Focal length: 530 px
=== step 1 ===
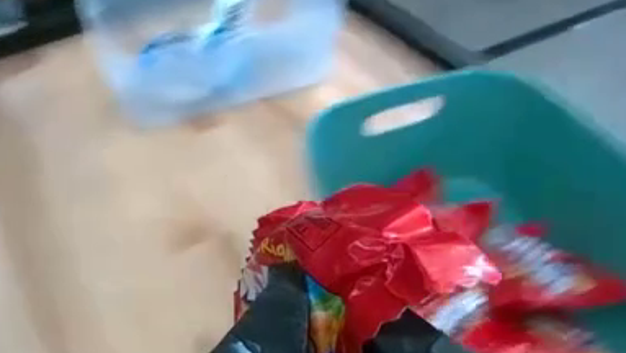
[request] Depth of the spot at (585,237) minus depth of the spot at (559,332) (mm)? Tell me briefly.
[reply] Around 40 mm deeper.
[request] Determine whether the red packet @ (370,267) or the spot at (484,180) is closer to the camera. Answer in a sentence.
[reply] The red packet @ (370,267) is nearer the lens.
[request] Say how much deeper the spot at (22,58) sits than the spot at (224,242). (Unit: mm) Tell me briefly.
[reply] by 152 mm
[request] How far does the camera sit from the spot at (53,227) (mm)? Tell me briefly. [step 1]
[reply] 332 mm, roughly.
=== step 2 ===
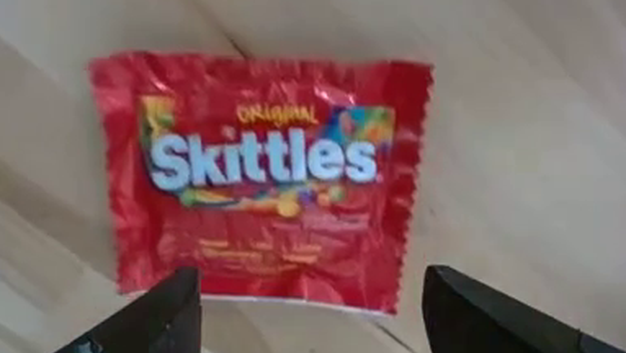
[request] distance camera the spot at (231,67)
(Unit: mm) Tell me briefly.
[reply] 124 mm or so.
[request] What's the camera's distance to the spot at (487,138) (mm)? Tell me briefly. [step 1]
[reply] Somewhere near 338 mm.
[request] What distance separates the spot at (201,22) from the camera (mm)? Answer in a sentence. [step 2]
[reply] I'd say 128 mm.
